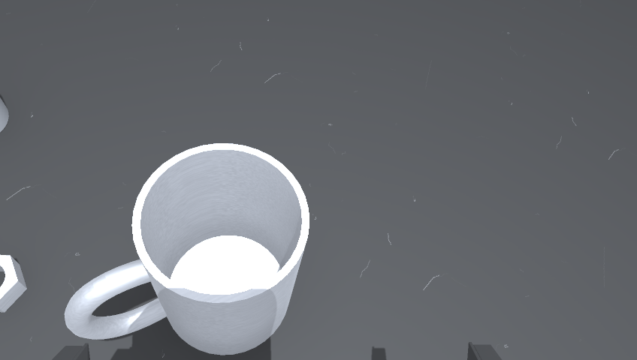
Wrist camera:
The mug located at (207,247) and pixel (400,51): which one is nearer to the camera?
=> the mug located at (207,247)
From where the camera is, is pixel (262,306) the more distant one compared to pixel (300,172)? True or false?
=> false
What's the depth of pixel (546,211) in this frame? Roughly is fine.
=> 0.35 m
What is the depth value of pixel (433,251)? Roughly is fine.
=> 0.32 m
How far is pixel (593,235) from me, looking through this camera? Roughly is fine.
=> 0.34 m
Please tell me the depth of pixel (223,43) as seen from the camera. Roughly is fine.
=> 0.38 m
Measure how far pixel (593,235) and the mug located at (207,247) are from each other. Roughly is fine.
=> 0.24 m
